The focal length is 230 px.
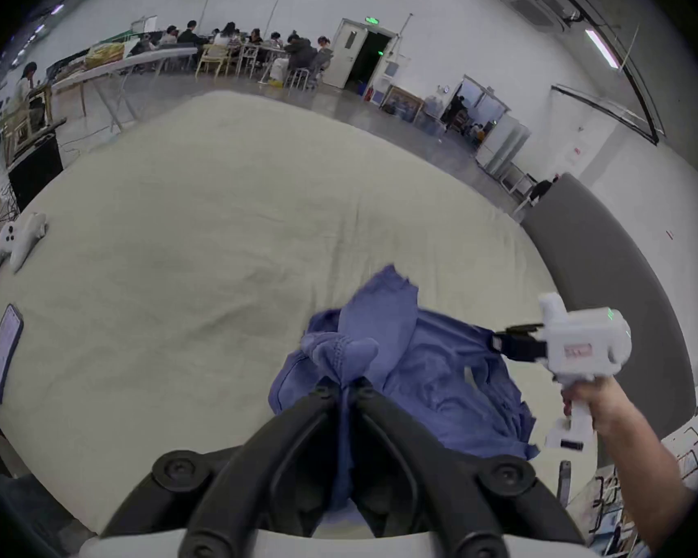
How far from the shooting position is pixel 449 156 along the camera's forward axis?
4302mm

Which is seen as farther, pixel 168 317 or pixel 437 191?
pixel 437 191

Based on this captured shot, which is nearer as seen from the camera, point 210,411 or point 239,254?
point 210,411

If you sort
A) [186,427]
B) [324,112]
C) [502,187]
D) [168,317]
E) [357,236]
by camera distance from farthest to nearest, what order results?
[502,187] > [324,112] > [357,236] > [168,317] > [186,427]

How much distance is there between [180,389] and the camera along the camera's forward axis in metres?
0.199

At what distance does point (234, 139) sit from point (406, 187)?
1.840 ft

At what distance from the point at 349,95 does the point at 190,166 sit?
20.571ft

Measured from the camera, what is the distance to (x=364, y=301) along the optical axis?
35.2 cm

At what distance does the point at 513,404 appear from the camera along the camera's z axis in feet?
1.026

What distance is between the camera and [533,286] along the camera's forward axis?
72.4 centimetres

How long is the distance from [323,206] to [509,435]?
579 mm

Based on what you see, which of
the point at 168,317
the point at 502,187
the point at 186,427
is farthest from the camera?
the point at 502,187

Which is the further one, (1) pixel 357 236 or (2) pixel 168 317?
(1) pixel 357 236

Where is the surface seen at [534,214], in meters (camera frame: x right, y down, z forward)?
(1.177, -0.413, 1.129)

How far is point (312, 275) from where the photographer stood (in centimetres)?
36.5

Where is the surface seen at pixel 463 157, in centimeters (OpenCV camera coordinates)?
(308.1, -328.4, 519.8)

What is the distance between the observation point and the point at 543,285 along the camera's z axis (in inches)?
31.26

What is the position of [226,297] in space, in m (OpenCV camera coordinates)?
(-0.168, 0.025, 0.289)

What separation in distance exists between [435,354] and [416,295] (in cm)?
14.9

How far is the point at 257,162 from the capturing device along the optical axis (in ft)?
1.639

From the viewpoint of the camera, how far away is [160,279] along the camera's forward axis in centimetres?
25.9

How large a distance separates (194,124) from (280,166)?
0.395 meters

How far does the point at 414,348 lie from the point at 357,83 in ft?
26.441
